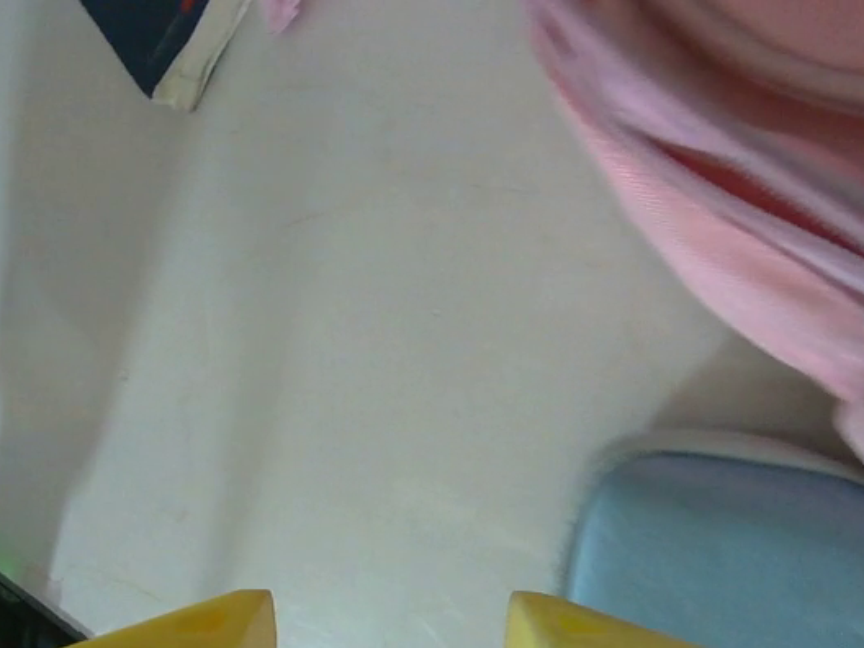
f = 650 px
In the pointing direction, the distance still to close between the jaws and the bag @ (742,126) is 4.5 centimeters.
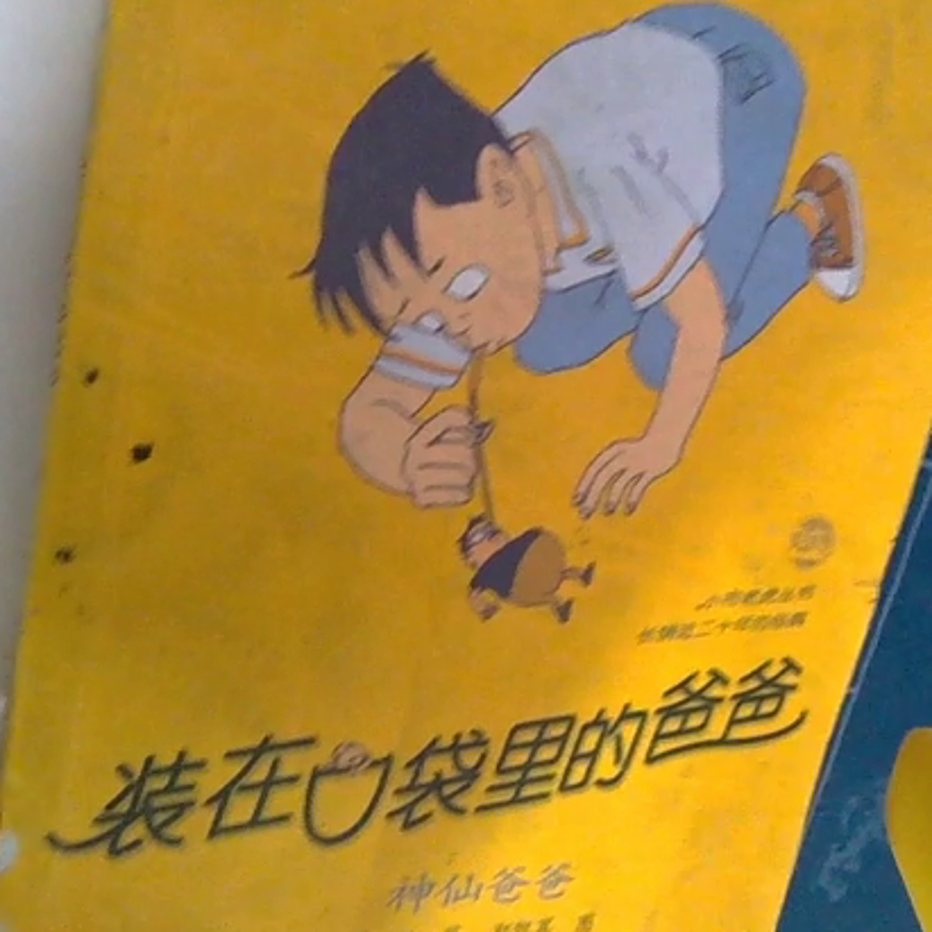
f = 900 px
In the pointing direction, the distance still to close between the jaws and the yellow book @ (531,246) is 5.8 centimeters.
